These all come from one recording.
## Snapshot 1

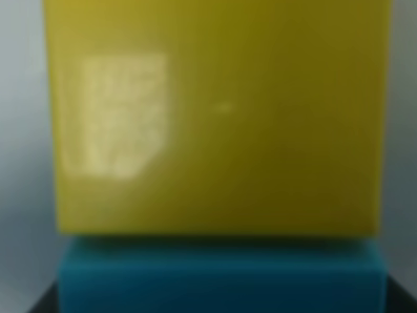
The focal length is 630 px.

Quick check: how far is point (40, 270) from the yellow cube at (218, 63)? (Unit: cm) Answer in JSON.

{"answer_cm": 5.9}

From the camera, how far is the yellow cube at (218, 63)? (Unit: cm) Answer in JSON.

{"answer_cm": 8.1}

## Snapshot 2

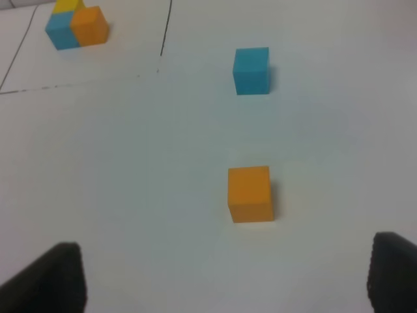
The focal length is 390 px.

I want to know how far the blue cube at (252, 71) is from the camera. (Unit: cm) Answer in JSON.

{"answer_cm": 45.5}

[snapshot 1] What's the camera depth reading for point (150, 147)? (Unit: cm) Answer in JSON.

{"answer_cm": 8.5}

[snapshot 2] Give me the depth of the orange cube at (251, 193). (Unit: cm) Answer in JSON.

{"answer_cm": 36.2}

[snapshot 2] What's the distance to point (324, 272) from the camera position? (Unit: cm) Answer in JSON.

{"answer_cm": 34.1}

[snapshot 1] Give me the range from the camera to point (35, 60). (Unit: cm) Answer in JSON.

{"answer_cm": 10.7}

